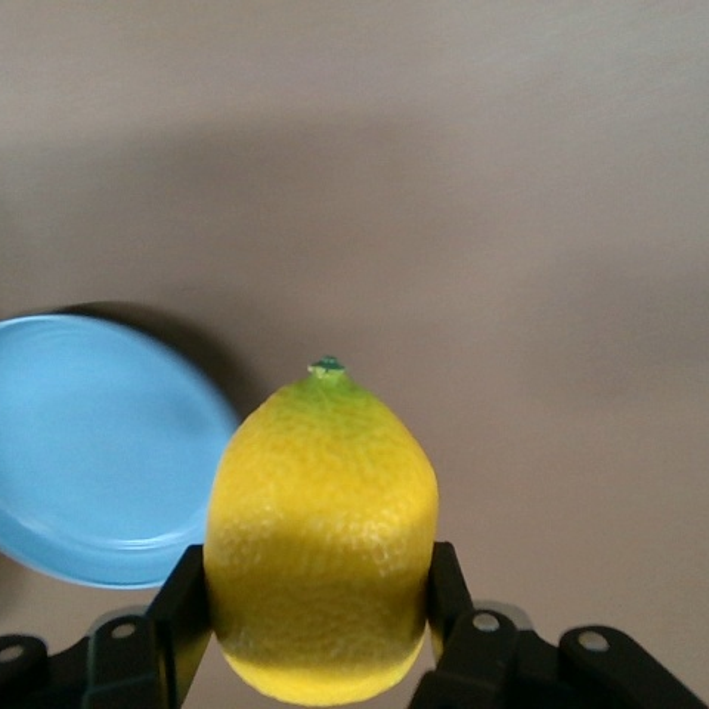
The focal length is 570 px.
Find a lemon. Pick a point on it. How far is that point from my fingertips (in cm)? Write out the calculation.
Where the fingertips would meet: pixel (320, 564), depth ≈ 16.4 cm
Lemon: pixel (322, 513), depth ≈ 12.4 cm
Forward = object depth - fingertip depth = 12.4 - 16.4 = -4.0 cm
Right of the fingertips ≈ 0.3 cm
Down from the fingertips ≈ -2.6 cm
Total distance = sqrt(forward^2 + right^2 + down^2) = sqrt((-4.0)^2 + 0.3^2 + (-2.6)^2) = 4.8 cm
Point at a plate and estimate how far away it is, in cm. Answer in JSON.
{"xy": [74, 436], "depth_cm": 35.2}
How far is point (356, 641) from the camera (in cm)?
12.7
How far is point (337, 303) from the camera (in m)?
0.315
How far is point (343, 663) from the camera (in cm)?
12.7
